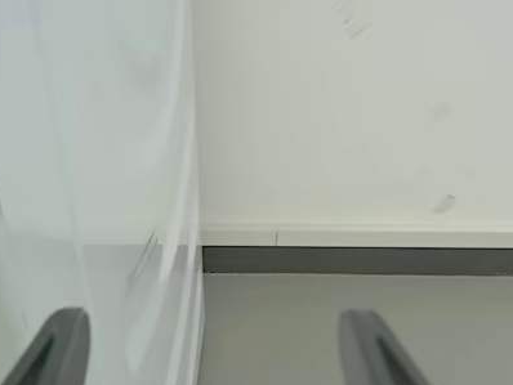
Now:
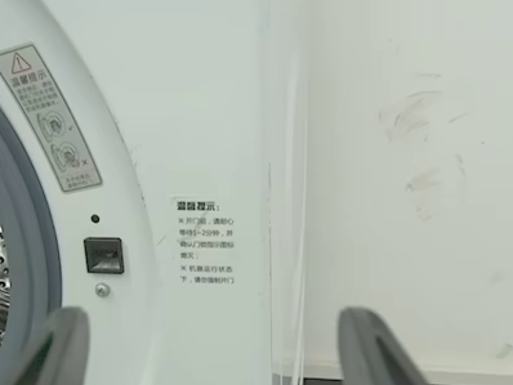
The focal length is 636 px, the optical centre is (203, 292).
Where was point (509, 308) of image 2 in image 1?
[453, 148]
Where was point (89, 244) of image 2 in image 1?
out of view
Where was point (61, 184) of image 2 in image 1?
out of view
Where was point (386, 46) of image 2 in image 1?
out of view
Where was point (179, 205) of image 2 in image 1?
out of view
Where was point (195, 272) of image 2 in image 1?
out of view
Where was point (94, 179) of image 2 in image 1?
out of view
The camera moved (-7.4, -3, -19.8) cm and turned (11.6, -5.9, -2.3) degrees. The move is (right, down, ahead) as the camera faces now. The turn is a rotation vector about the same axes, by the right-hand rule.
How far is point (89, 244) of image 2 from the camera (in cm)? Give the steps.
In image 1: out of view, so can't triangulate
Estimated depth ≈ 37.0 cm
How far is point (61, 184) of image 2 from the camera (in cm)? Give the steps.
In image 1: out of view, so can't triangulate
Estimated depth ≈ 36.0 cm
